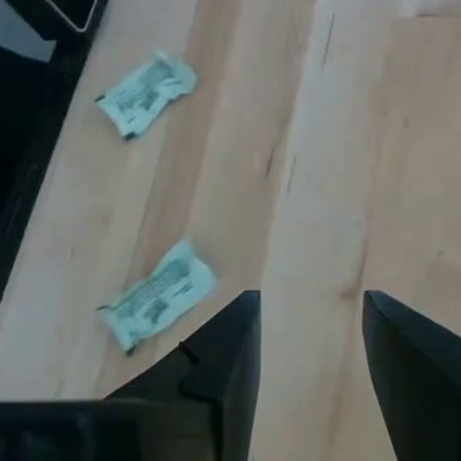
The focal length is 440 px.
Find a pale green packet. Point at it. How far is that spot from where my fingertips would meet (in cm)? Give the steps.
Where the fingertips would meet: at (322, 314), depth ~ 10.9 cm
Pale green packet: at (161, 81), depth ~ 24.6 cm
Ahead = object depth - fingertip depth = 24.6 - 10.9 = 13.7 cm
Right of the fingertips ~ -7.7 cm
Down from the fingertips ~ -10.8 cm
Distance = sqrt(ahead**2 + right**2 + down**2) = sqrt(13.7**2 + (-7.7)**2 + (-10.8)**2) = 19.1 cm
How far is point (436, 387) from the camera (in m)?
0.07
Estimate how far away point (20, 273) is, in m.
0.23
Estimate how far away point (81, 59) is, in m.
0.27
